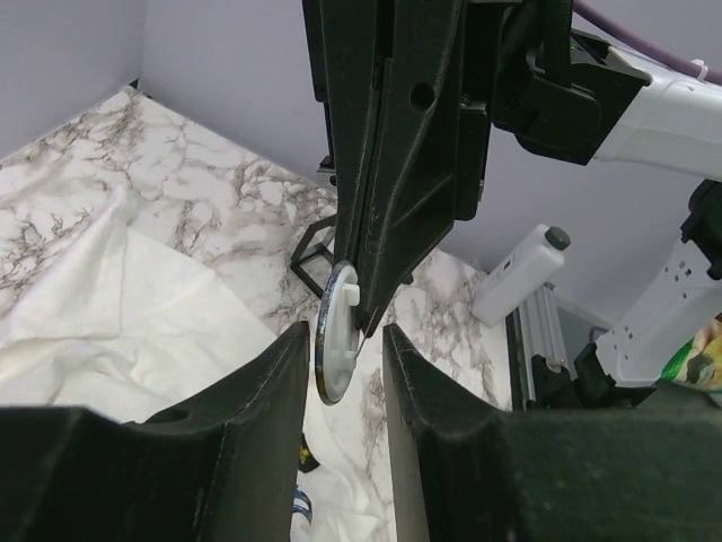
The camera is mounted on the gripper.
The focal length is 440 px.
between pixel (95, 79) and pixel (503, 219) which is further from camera Pixel (503, 219).
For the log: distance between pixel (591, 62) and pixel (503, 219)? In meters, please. 0.567 meters.
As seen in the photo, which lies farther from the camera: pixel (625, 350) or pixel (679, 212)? Pixel (679, 212).
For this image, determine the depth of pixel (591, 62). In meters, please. 0.237 meters.
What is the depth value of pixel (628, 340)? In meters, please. 0.499 meters.
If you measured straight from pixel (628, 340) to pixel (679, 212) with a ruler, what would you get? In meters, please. 0.355 meters.
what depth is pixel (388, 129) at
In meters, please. 0.148 meters.
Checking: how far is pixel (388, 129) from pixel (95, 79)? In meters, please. 0.637 meters.
